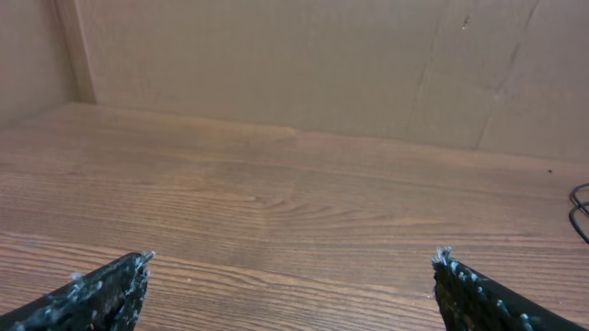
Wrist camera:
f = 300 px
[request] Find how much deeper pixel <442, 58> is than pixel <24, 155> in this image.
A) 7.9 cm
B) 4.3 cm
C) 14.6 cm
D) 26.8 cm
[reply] A) 7.9 cm
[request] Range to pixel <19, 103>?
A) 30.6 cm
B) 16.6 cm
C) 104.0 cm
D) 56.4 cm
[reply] D) 56.4 cm
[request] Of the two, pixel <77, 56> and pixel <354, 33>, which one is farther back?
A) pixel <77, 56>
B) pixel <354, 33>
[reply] A) pixel <77, 56>
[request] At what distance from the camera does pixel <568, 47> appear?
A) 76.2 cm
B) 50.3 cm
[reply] B) 50.3 cm
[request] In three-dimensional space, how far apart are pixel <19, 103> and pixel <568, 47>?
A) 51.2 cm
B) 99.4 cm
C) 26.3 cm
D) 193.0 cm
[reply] B) 99.4 cm
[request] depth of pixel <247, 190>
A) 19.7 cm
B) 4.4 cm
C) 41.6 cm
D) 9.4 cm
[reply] C) 41.6 cm
